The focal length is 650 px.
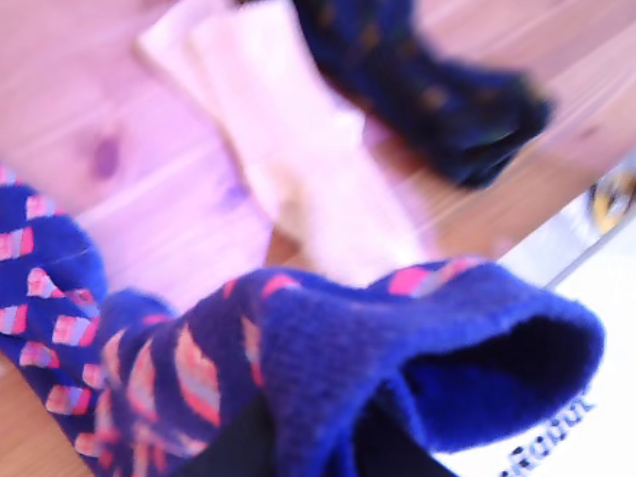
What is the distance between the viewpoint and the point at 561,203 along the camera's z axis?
514mm

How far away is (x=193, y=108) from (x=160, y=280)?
0.115m

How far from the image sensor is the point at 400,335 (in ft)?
0.290

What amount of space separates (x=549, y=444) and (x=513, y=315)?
39.6cm

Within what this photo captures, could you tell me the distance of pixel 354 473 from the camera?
9.0 cm

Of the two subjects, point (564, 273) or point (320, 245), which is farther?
point (564, 273)

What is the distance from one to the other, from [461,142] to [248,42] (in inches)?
6.15

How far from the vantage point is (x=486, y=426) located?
13.0cm

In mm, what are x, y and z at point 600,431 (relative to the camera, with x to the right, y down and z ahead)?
(196, 134, 467)

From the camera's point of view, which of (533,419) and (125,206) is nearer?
(533,419)

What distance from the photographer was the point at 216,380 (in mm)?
132

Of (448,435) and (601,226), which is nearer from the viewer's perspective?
(448,435)

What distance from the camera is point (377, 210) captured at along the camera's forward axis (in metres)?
0.456

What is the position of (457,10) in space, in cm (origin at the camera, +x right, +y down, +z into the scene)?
(10.7, -17.6, 51.4)

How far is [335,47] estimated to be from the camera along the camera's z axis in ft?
1.480

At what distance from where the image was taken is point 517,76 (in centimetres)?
43.1

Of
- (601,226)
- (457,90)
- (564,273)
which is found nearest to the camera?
(457,90)

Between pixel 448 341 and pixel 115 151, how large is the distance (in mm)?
350

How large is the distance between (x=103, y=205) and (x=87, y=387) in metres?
0.110

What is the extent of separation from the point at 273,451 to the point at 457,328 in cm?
3.2

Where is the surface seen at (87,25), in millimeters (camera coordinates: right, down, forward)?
(-146, -135, 411)

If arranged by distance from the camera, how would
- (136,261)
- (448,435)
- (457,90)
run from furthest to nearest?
1. (457,90)
2. (136,261)
3. (448,435)

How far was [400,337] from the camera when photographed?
0.088m
